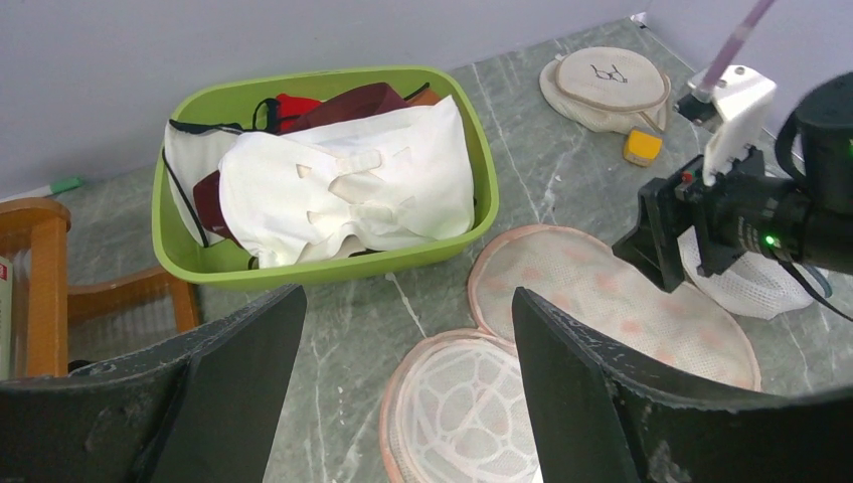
Prompt: What's the straight-line gap from fingertip to the maroon garment at x=347, y=101?
A) 68.9 centimetres
B) 36.3 centimetres
C) 19.1 centimetres
Response: B

